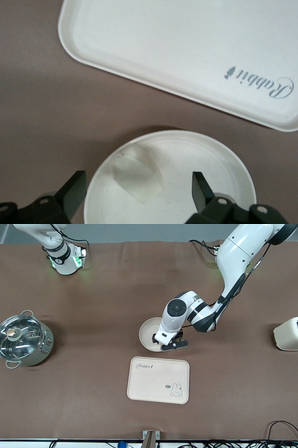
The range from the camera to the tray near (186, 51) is 20 centimetres.
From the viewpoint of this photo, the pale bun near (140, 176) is 20 centimetres away.
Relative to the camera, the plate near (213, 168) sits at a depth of 22 centimetres.
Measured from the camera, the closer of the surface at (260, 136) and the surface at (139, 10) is the surface at (139, 10).
